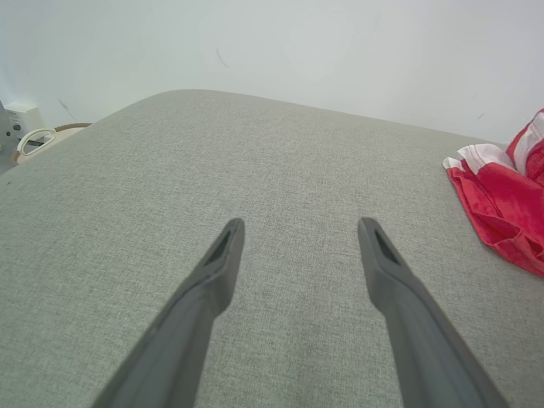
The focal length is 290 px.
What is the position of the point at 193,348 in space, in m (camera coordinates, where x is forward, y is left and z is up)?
(0.068, 0.018, -0.033)

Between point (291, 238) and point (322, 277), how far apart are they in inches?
1.48

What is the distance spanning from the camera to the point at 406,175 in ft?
0.899

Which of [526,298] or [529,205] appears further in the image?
[529,205]

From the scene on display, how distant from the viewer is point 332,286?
185 mm

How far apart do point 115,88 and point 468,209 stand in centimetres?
75.7

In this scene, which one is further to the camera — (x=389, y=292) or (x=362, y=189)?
(x=362, y=189)

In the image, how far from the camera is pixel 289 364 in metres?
0.155

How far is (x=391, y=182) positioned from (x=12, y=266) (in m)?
0.297

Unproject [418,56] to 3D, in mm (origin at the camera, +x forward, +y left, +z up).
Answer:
(501, -271, 276)

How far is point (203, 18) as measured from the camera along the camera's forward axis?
559 mm

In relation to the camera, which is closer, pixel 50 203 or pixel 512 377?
pixel 512 377

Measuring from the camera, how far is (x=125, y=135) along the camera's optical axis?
0.328 meters

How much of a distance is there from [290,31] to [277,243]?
1.589 ft

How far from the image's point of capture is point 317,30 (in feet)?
1.711

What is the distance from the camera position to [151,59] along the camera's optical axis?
62.8 centimetres

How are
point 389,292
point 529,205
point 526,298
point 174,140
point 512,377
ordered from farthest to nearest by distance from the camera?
1. point 174,140
2. point 529,205
3. point 526,298
4. point 512,377
5. point 389,292

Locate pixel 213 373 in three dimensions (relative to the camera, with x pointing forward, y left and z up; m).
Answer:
(0.151, 0.031, -0.088)

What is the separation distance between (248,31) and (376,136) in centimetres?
36.9

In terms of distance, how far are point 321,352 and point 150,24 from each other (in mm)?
684

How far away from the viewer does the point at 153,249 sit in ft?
0.670

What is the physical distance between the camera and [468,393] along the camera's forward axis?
4.9 cm

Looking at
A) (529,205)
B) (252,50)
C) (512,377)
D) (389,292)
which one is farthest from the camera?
(252,50)
